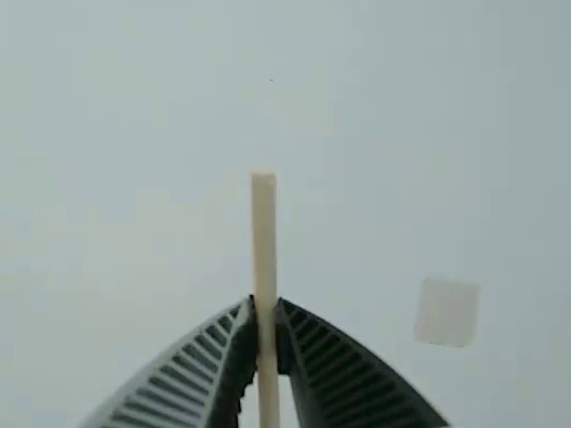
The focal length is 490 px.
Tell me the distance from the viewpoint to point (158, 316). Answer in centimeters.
40.7 centimeters.

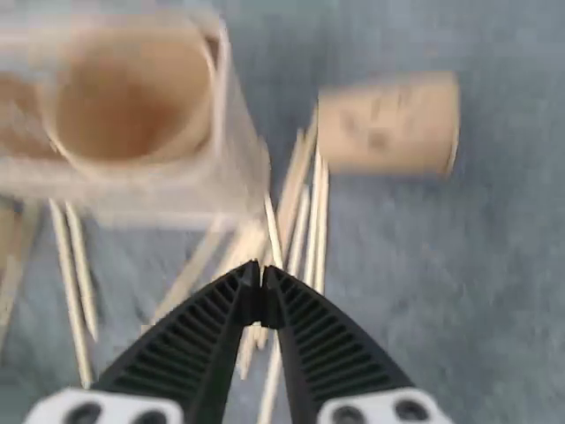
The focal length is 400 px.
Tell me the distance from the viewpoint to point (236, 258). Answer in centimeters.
31.3 centimeters.

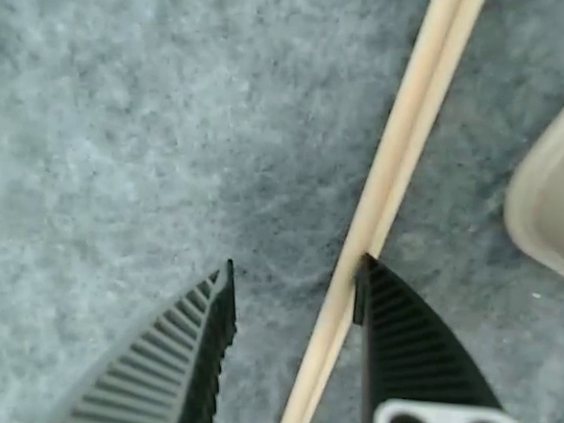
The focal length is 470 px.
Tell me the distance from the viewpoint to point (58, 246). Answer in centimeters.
12.3 centimeters.

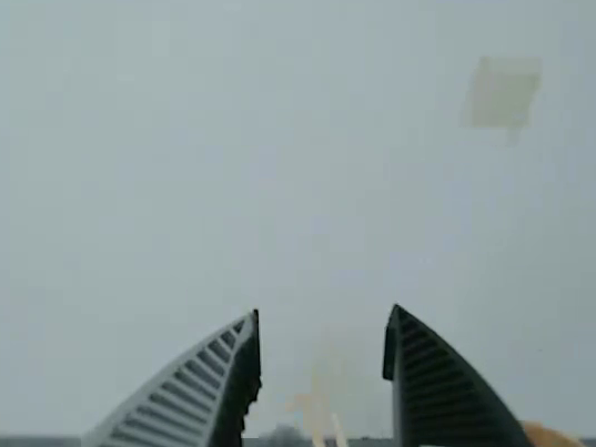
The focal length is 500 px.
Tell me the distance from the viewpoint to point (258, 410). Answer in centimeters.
49.9 centimeters.

